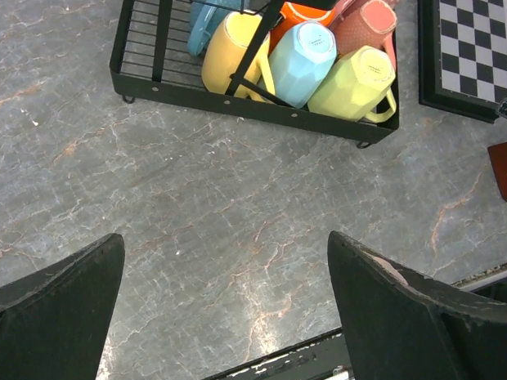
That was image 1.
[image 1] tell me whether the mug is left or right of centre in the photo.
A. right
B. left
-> A
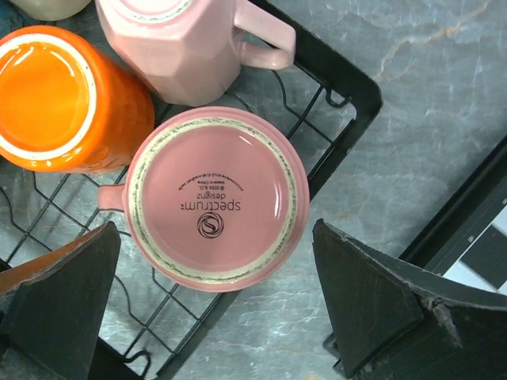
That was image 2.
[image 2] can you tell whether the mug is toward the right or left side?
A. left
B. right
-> A
